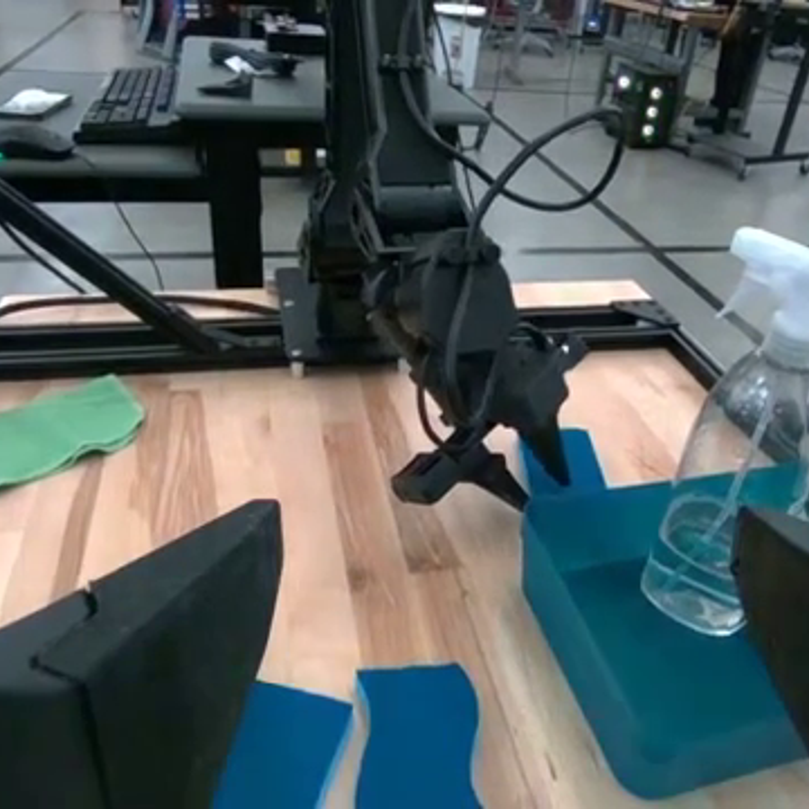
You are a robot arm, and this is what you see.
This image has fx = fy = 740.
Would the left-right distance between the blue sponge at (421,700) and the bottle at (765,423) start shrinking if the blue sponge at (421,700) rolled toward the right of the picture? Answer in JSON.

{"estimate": "yes"}

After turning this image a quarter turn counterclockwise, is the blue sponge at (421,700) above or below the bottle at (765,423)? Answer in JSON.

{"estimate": "below"}

